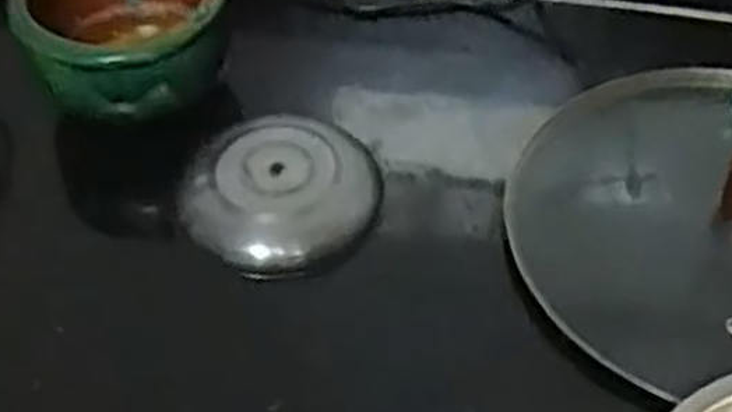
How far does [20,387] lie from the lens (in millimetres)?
658

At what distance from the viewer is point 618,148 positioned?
0.83 meters

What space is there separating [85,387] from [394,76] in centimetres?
43.4

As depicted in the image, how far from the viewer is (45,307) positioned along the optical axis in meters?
0.69

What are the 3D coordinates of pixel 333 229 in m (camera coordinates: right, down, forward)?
(-0.024, 0.017, 0.731)

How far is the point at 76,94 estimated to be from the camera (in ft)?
2.46

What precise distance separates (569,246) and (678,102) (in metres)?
0.14

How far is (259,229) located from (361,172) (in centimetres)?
9.1

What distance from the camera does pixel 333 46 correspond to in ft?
3.11

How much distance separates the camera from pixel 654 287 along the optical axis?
2.672 feet

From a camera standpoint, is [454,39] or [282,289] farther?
[454,39]

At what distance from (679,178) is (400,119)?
288 mm

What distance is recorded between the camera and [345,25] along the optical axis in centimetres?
92.1

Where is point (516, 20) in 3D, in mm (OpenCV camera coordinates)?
(129, -160, 909)

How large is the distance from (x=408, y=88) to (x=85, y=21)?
0.30 meters

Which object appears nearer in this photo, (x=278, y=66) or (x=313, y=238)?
(x=313, y=238)

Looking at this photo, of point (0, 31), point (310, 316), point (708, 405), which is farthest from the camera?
point (0, 31)

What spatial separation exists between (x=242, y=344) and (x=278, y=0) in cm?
37.7

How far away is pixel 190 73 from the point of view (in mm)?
764

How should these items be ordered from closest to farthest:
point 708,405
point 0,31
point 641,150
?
point 708,405 → point 641,150 → point 0,31

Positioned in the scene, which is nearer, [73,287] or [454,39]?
[73,287]

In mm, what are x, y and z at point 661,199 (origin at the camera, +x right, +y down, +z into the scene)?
(226, -6, 821)

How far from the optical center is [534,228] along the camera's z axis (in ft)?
2.79
